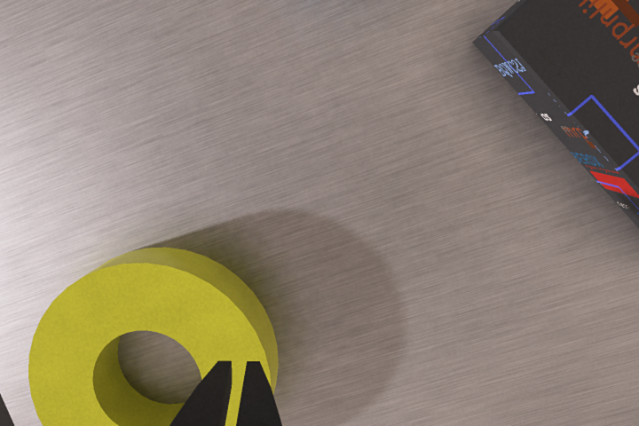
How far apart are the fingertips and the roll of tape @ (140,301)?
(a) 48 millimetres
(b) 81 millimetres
a
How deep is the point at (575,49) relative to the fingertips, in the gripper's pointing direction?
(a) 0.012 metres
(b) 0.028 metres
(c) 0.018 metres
b
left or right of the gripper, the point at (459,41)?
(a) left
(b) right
b
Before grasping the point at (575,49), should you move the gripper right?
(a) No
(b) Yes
b
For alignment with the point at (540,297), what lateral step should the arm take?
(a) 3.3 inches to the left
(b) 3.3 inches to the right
b
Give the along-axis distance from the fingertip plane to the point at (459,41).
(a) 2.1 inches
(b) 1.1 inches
a
